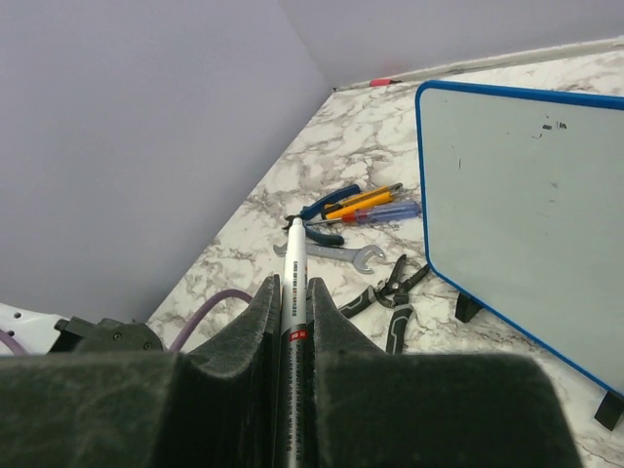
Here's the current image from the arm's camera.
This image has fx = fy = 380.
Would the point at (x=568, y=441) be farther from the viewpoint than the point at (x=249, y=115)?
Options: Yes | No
No
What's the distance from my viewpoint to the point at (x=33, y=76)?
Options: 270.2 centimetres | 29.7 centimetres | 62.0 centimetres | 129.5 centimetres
62.0 centimetres
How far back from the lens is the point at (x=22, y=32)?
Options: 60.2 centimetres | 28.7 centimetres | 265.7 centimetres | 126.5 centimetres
60.2 centimetres
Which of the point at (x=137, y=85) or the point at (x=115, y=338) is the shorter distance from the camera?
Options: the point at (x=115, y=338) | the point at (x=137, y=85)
the point at (x=115, y=338)
